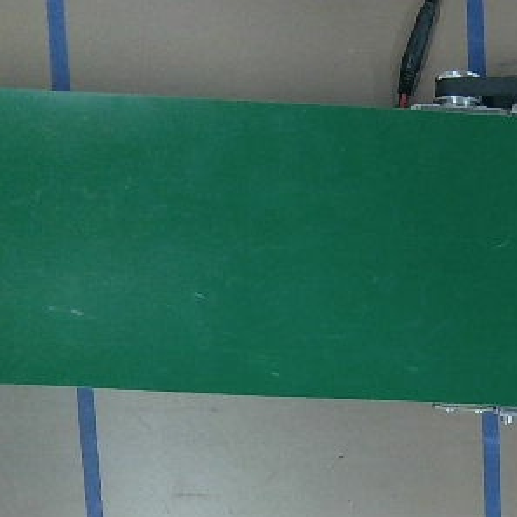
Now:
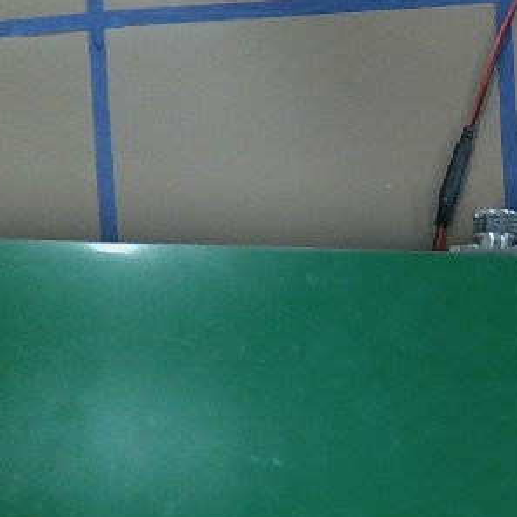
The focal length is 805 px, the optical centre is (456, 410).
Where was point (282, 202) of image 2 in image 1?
[241, 63]
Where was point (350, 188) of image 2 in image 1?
[311, 50]
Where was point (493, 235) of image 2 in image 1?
[455, 98]
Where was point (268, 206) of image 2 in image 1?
[227, 66]
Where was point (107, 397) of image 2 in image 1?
[60, 249]
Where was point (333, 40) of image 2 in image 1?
out of view
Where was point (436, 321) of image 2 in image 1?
[396, 178]
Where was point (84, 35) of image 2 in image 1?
out of view
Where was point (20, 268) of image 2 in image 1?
out of view
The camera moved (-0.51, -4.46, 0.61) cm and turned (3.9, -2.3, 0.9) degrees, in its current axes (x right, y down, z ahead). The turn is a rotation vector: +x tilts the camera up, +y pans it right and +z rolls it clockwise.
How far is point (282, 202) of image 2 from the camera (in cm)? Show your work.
Match in image 1: (241, 63)
Lens distortion: small
With the camera's turn undone = (241, 63) rotated by (-3.9, 2.3, -0.9) degrees = (276, 132)
Shift in y = 132 - 202 = -70 px
Pixels from centre = 132 - 410 = -278 px
Depth = (focal length * move down - pixels from centre * move ahead) / shift = (805 * (-4.46) - (-278) * 0.61) / (-70) = (-3590.3 - (-169.58)) / (-70) = -3420.72 / (-70) = 48.9 cm
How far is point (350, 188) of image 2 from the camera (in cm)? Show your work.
Match in image 1: (311, 50)
Lens distortion: small
With the camera's turn undone = (311, 50) rotated by (-3.9, 2.3, -0.9) degrees = (343, 118)
Shift in y = 118 - 188 = -70 px
Pixels from centre = 118 - 410 = -292 px
Depth = (focal length * move down - pixels from centre * move ahead) / shift = (805 * (-4.46) - (-292) * 0.61) / (-70) = (-3590.3 - (-178.12)) / (-70) = -3412.18 / (-70) = 48.7 cm
